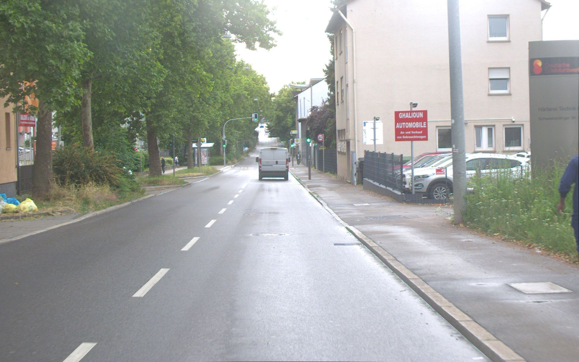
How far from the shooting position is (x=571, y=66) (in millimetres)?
21956

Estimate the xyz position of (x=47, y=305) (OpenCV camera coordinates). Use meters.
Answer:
(-2.53, 1.35, 10.90)

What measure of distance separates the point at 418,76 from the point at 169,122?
1365 cm

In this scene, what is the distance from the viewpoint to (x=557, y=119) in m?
22.0

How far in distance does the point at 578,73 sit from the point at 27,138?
3117 cm

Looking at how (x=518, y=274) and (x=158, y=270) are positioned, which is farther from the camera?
(x=158, y=270)

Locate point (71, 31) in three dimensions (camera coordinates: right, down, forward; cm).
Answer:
(-530, -356, 2537)

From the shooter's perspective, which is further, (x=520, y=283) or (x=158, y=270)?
(x=158, y=270)

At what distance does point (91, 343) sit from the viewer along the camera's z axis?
344 inches

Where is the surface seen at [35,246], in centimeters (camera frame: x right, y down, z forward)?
(-448, 122, 1833)

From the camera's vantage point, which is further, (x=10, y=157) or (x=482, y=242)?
(x=10, y=157)

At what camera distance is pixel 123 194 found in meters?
35.4

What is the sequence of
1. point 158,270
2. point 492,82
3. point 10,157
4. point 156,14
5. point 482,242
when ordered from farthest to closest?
point 492,82 > point 10,157 > point 156,14 > point 482,242 > point 158,270

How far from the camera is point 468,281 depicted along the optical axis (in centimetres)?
1250

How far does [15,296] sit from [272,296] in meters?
2.92

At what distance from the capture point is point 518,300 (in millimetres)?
10879

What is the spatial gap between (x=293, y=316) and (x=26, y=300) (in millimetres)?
3079

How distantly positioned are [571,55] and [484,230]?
14.4ft

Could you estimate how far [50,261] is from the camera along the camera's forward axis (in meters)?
15.7

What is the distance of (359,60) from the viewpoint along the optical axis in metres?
55.3

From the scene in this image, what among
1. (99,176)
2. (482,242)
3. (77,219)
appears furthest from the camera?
(99,176)

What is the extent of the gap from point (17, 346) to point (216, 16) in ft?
165

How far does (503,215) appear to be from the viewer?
2010cm
